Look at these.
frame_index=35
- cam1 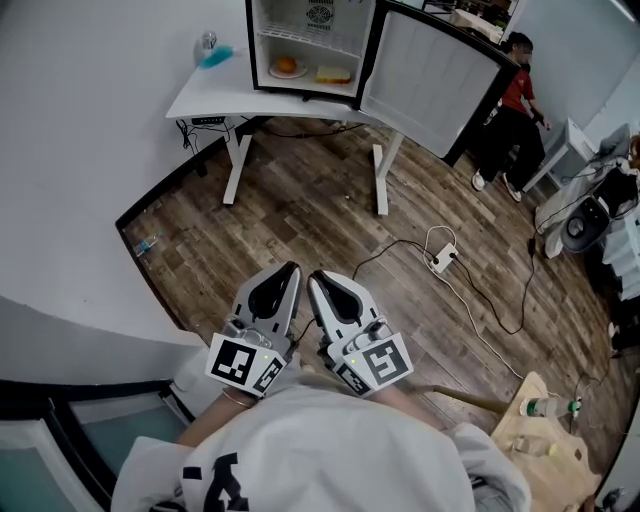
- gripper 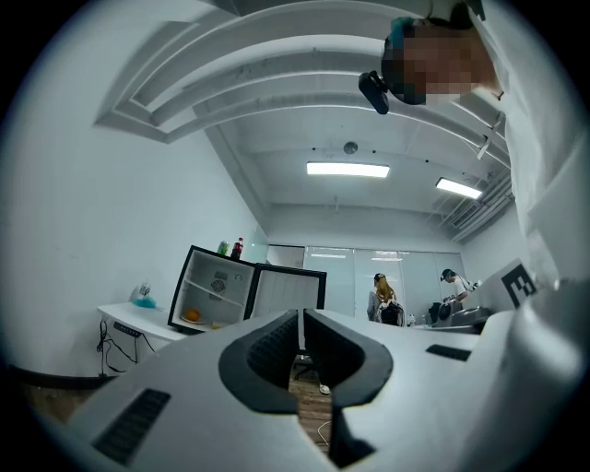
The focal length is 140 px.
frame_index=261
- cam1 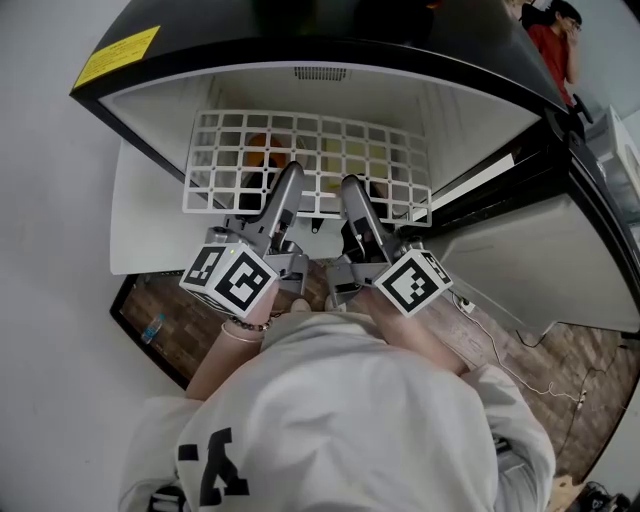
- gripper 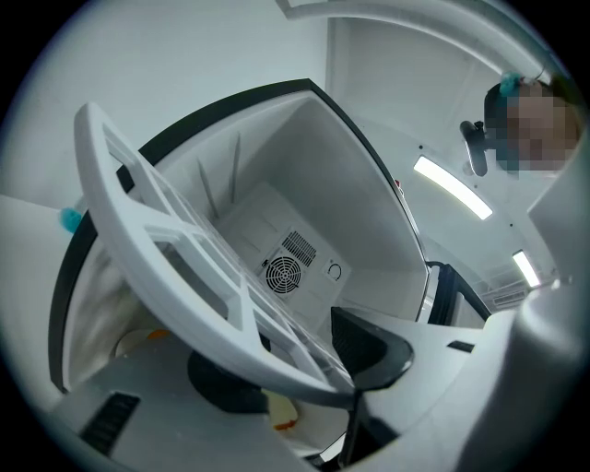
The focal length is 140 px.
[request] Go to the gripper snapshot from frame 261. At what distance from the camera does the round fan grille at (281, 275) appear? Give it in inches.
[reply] Around 11.2 inches.
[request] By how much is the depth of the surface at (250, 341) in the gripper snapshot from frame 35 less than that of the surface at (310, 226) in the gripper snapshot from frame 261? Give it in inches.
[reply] 10.5 inches.
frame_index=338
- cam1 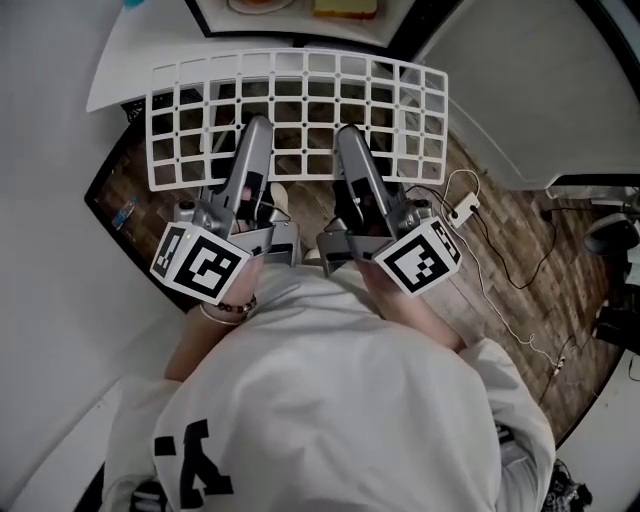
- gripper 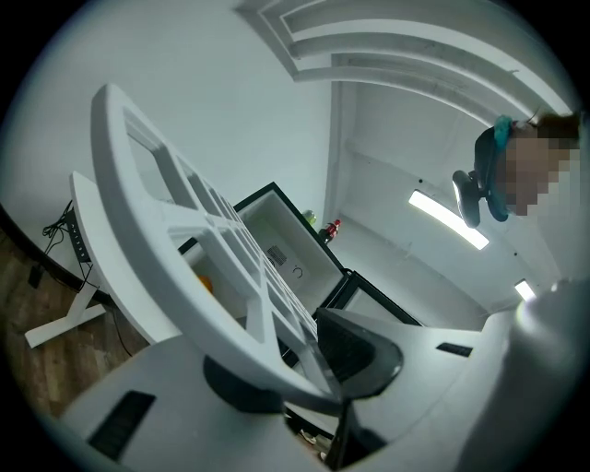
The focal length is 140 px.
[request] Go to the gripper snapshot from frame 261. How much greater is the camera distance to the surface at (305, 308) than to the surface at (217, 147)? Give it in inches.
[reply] Around 8.9 inches.
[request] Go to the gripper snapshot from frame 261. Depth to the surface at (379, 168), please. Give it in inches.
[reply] Around 5.8 inches.
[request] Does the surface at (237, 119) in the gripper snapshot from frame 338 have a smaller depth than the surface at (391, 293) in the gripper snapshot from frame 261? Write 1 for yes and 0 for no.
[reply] 0
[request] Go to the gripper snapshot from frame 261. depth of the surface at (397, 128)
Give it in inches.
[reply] Around 46.2 inches.
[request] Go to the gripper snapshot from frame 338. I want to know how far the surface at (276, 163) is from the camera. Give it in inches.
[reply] Around 39.6 inches.
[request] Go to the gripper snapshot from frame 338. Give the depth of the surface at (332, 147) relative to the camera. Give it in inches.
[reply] Around 59.0 inches.
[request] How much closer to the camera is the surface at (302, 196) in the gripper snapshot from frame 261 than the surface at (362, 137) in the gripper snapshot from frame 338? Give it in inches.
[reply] 50.7 inches.
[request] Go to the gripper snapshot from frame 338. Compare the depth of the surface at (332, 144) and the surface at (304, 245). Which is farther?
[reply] The surface at (332, 144).
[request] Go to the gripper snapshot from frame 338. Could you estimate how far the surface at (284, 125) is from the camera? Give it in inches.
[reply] Around 33.5 inches.
